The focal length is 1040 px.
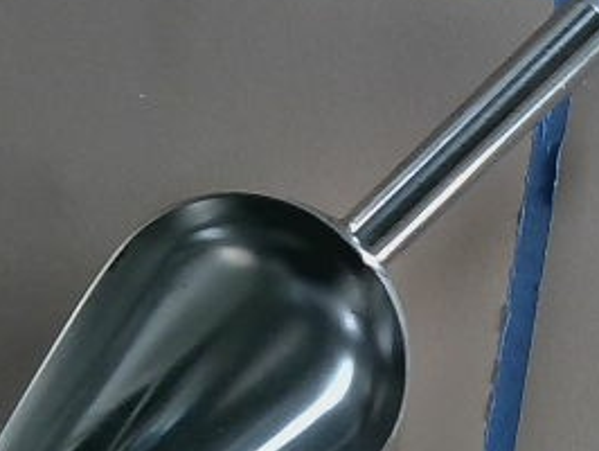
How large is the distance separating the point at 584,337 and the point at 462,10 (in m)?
0.113

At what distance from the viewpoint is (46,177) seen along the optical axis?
0.356 meters

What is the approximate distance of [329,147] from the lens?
34.5 cm

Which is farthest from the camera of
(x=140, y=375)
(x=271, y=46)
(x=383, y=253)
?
(x=271, y=46)

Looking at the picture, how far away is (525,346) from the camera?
332mm

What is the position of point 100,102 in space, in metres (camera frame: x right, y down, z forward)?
(-0.064, -0.039, 0.355)

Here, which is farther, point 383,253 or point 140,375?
point 140,375

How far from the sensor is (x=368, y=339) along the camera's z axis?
30.6 cm

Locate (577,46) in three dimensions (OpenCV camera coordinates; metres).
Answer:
(0.075, -0.048, 0.282)

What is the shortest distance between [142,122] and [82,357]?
0.081 m

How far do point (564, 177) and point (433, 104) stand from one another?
0.159 ft

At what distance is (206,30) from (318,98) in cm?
4.2

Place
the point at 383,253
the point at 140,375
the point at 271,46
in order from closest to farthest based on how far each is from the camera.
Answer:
the point at 383,253 < the point at 140,375 < the point at 271,46

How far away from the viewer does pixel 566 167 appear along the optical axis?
334 mm

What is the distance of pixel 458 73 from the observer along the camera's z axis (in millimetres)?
341

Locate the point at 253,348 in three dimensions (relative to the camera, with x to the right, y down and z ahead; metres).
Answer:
(-0.014, 0.037, 0.315)

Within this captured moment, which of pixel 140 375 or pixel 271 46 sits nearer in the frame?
pixel 140 375

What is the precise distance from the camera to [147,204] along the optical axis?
1.153ft

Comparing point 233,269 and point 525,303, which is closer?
point 233,269

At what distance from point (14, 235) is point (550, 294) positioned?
177 millimetres

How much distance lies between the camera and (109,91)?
355 millimetres

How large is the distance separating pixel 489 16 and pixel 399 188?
79mm

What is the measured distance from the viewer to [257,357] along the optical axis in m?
0.315
